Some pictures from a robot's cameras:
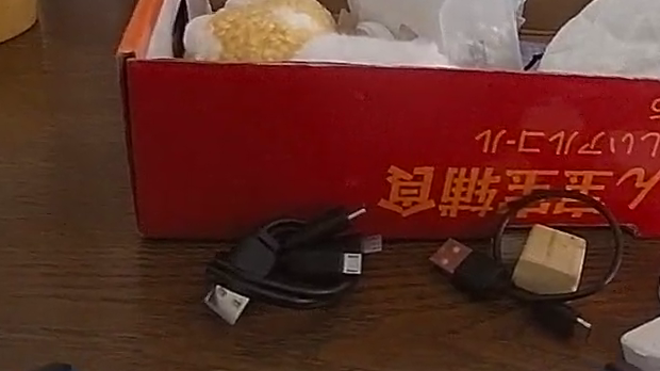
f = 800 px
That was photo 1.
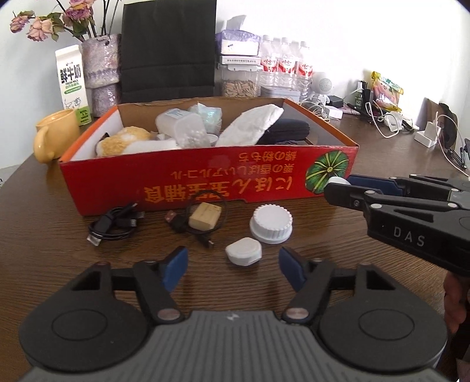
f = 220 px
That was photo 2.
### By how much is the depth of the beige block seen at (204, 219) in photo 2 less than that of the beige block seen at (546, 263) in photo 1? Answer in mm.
62 mm

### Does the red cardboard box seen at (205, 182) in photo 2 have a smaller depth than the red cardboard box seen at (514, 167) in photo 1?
yes

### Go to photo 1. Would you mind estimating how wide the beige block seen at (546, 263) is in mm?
23 mm

